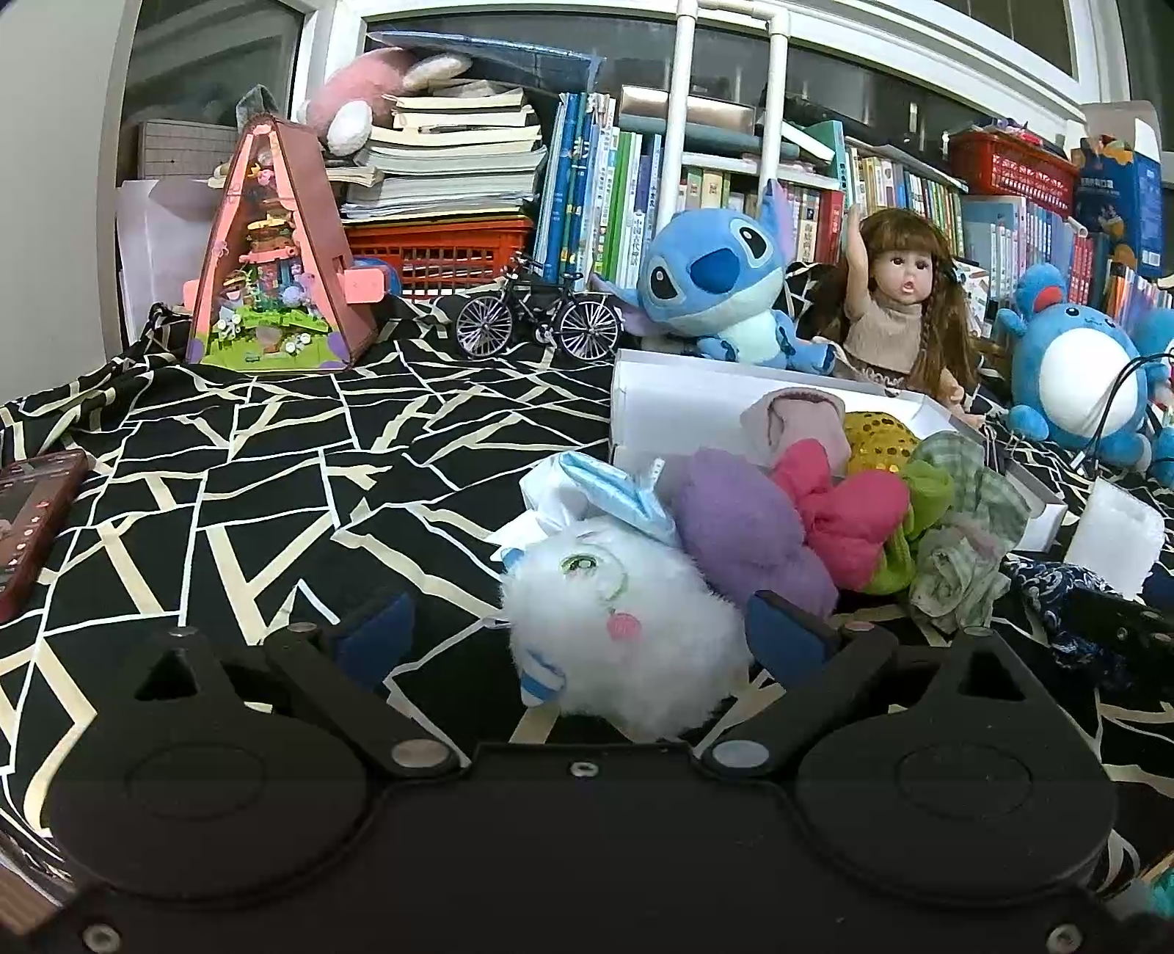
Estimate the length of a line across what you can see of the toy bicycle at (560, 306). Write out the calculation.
Real size ≈ 15.7 cm
Edges: (465, 304), (613, 308)
Size in the image = √((613 − 465)² + (308 − 304)²) = 148 px
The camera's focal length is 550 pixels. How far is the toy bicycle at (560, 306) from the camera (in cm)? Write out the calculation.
Distance = focal length × real size / size in the image = 550 × 15.7 / 148 = 58.3 cm
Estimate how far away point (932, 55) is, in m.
0.581
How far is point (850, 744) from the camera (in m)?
0.054
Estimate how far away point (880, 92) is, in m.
0.687
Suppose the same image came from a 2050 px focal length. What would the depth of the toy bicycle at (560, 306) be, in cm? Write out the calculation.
Distance = focal length × real size / size in the image = 2050 × 15.7 / 148 = 217.5 cm
